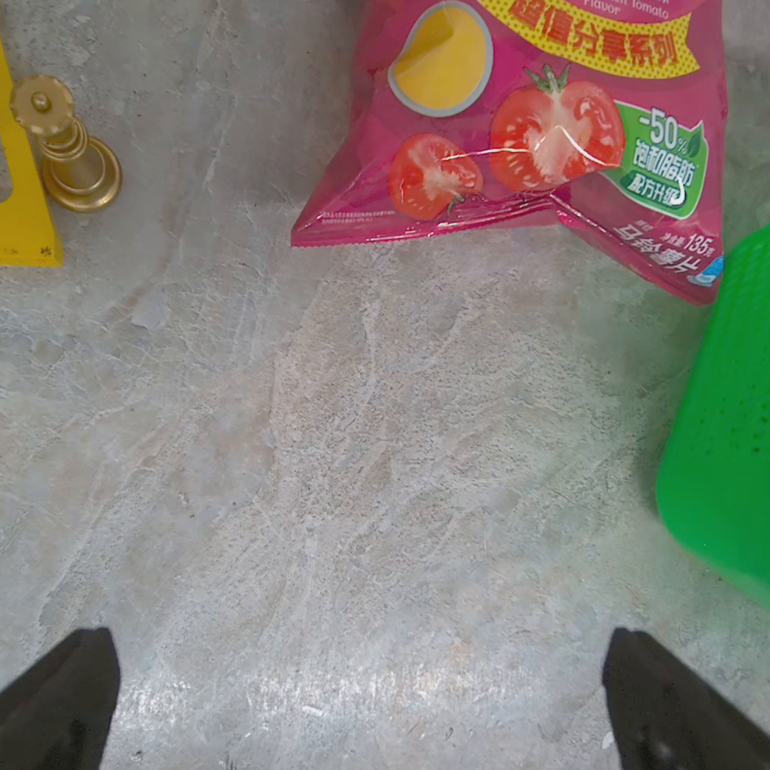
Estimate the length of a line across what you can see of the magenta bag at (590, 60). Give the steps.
Real span ≈ 15.5 cm
Opposite edges: (364, 28), (724, 79)
Span in the image = √((724 - 364)² + (79 - 28)²) = 364 px
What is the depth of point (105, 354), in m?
0.231
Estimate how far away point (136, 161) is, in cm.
23.9
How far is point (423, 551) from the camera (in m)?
0.269
